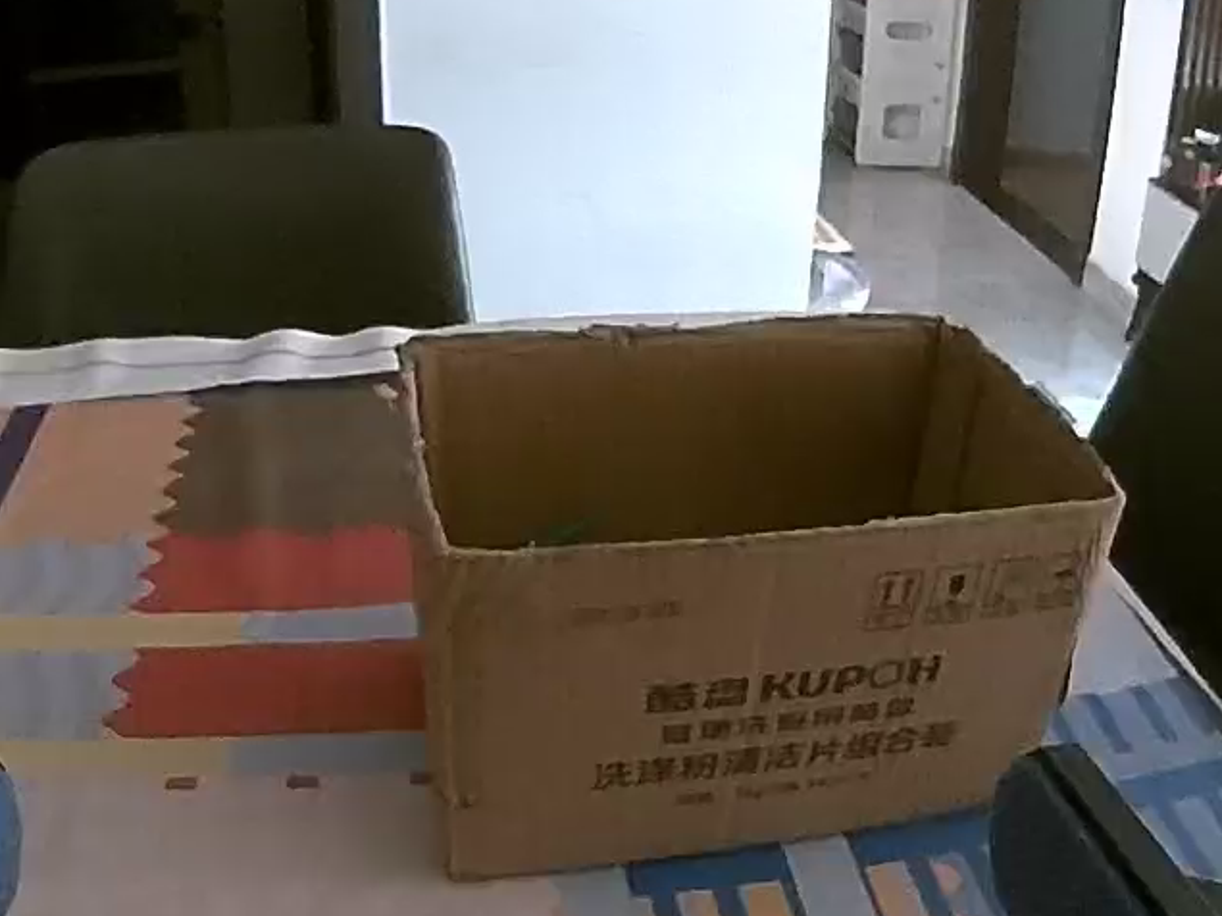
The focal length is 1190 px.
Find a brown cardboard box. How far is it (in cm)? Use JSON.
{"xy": [736, 582], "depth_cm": 34.7}
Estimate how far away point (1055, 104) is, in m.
3.28
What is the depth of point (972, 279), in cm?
290.1
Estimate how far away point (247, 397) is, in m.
0.75
